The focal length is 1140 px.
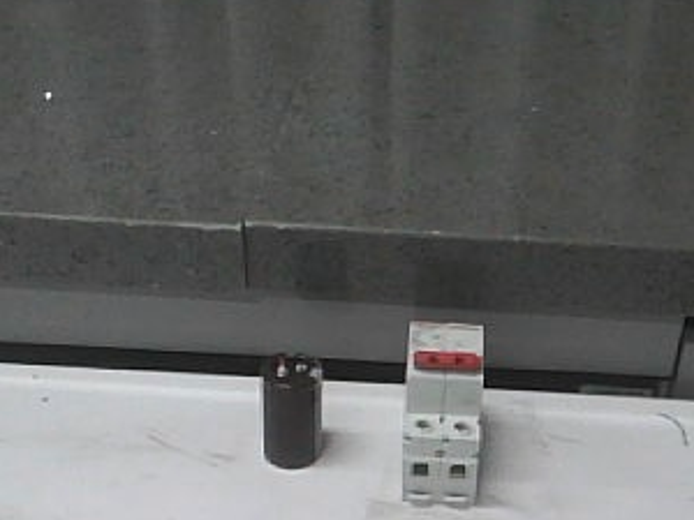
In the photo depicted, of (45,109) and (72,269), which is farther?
(45,109)

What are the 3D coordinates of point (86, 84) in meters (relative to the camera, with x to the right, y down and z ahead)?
(-0.162, -0.109, 0.723)

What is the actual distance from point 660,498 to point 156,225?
27.9 centimetres

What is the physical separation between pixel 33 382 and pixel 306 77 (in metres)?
0.264

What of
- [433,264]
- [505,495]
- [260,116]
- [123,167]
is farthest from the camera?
[260,116]

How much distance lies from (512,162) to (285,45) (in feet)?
0.744

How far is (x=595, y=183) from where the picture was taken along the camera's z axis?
24.02 inches

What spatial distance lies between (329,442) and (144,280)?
127mm

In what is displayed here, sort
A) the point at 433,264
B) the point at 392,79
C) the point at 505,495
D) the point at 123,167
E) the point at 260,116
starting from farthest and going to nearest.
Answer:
1. the point at 392,79
2. the point at 260,116
3. the point at 123,167
4. the point at 433,264
5. the point at 505,495

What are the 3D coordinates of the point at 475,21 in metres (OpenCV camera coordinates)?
(0.093, -0.171, 0.836)

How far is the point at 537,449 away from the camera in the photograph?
0.565m

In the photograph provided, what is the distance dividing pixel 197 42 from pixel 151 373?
27.0 cm

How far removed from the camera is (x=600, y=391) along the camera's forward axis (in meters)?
0.610

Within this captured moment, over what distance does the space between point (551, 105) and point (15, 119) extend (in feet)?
1.046

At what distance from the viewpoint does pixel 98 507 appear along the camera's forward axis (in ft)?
1.730

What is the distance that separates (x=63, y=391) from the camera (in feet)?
1.985

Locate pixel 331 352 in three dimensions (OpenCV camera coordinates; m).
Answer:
(-0.008, 0.050, 0.613)

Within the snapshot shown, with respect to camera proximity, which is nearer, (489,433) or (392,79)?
(489,433)

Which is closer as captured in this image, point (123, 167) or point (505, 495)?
point (505, 495)

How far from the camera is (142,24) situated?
82.3 centimetres

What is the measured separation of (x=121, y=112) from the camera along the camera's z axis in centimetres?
68.8

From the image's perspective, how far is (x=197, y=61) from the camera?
761mm

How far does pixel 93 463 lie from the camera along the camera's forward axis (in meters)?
0.555
